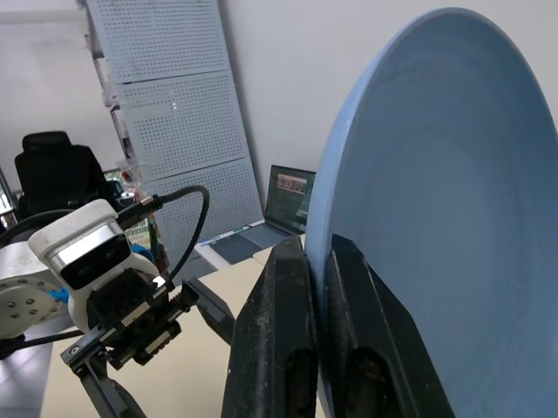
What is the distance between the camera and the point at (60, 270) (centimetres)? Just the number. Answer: 18.6
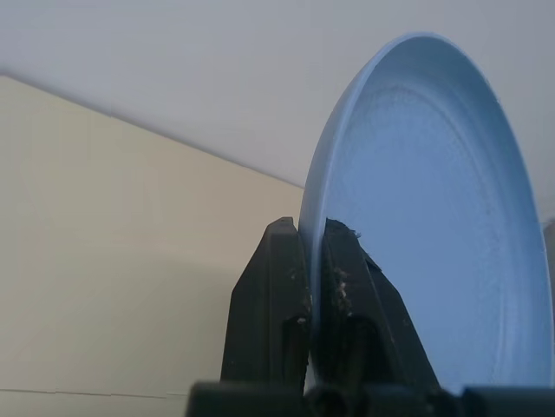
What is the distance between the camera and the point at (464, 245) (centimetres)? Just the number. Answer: 18.6
